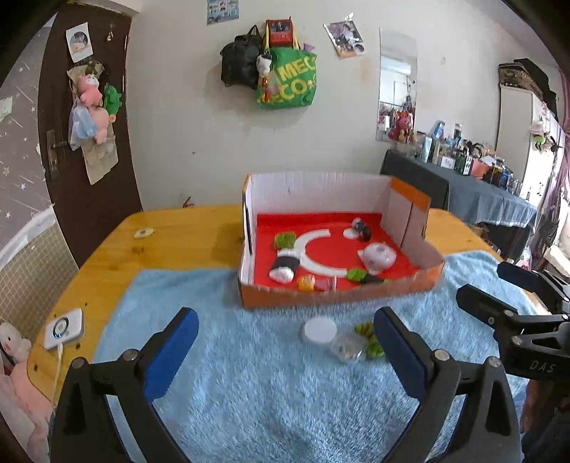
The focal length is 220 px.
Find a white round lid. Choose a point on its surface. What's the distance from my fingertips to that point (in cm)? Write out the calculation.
Where the fingertips would meet: pixel (285, 304), depth ≈ 13.1 cm
White round lid: pixel (319, 329), depth ≈ 22.0 cm
Ahead = object depth - fingertip depth = 22.0 - 13.1 = 8.9 cm
Right of the fingertips ≈ 3.7 cm
Down from the fingertips ≈ 5.3 cm
Total distance = √(ahead² + right² + down²) = √(8.9² + 3.7² + 5.3²) = 11.0 cm
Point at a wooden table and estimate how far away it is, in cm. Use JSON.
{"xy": [171, 234], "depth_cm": 41.0}
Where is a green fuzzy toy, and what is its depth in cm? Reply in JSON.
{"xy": [370, 342], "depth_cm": 19.6}
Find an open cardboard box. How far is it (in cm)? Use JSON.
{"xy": [341, 290], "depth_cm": 22.2}
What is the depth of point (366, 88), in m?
1.031
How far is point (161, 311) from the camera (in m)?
0.243
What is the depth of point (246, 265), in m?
0.279
